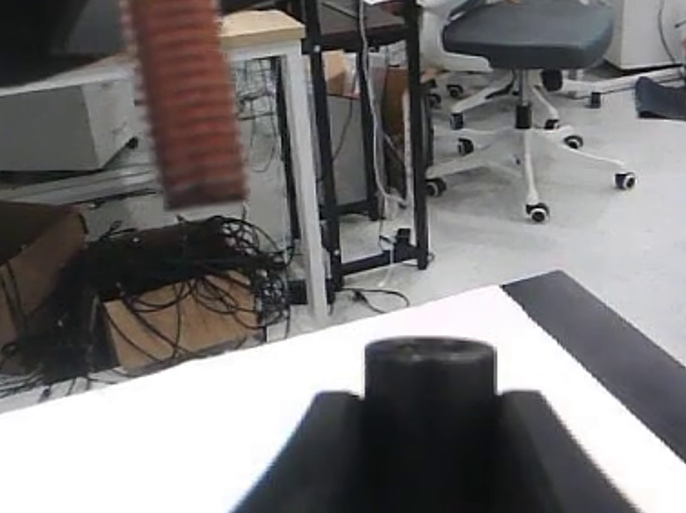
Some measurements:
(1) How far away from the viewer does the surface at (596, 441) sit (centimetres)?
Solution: 62.5cm
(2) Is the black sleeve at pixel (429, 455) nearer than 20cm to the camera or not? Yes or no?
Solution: yes
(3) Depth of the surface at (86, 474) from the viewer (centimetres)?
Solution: 65.4cm
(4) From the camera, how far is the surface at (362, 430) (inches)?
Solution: 4.4in
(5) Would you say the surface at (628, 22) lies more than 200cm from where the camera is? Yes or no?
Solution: yes
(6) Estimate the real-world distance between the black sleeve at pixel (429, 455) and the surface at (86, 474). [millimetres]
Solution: 592mm
